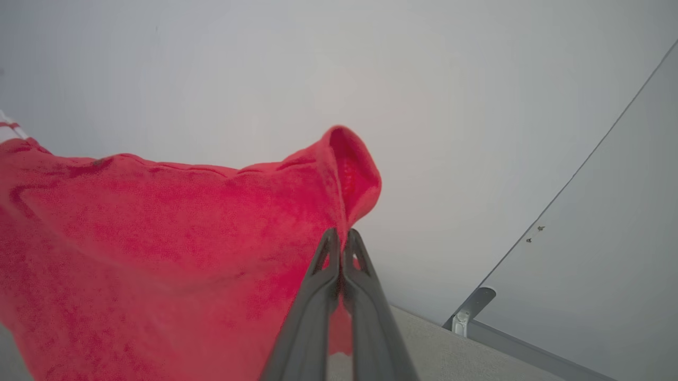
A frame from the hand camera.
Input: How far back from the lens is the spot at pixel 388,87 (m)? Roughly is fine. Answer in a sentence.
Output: The spot at pixel 388,87 lies at roughly 0.41 m from the camera.
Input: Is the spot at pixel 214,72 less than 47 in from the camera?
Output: Yes.
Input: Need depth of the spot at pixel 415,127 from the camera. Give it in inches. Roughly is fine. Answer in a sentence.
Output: In camera coordinates, the spot at pixel 415,127 has a depth of 17 in.
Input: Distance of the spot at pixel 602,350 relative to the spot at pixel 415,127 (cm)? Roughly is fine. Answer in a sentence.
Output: In the real scene, the spot at pixel 415,127 and the spot at pixel 602,350 are separated by 73 cm, point to point.
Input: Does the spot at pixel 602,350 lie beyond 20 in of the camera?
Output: Yes.
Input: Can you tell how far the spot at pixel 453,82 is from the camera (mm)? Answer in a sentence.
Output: Looking through the camera, the spot at pixel 453,82 is about 365 mm away.
